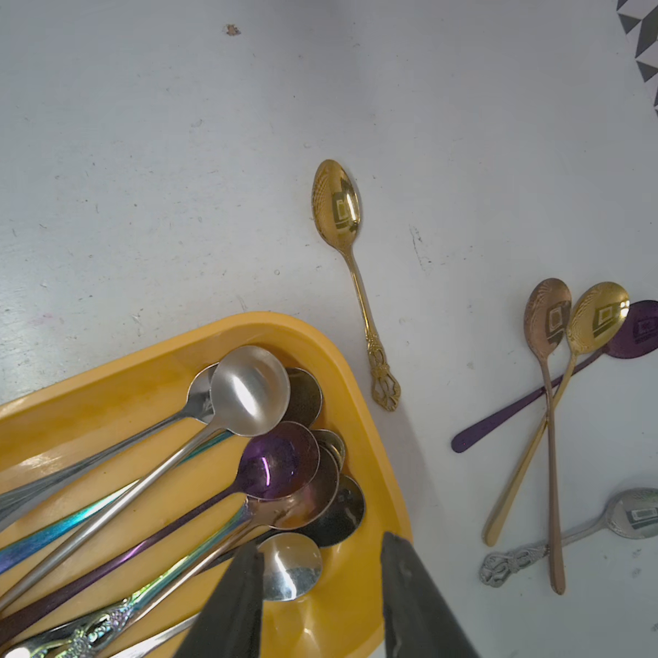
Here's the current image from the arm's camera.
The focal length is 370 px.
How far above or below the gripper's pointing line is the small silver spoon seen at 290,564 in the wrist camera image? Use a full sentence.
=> Seen from the wrist camera, the small silver spoon seen at 290,564 sits off the gripper axis vertically, at 117mm down.
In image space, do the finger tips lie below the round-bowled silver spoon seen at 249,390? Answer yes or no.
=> Yes.
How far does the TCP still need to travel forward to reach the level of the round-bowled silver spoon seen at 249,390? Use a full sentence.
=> To be level with the round-bowled silver spoon seen at 249,390, the gripper must still advance 106mm.
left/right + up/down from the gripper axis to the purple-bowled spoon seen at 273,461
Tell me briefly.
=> It's 15mm left and 61mm down in the gripper's frame.
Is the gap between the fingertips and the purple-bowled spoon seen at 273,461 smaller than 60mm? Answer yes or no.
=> no
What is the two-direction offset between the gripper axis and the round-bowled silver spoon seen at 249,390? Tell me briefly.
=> You'd move 28mm left and 24mm down.
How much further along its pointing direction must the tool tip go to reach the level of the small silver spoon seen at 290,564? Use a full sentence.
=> In the pointing direction, the distance still to close between the jaws and the small silver spoon seen at 290,564 is 77mm.
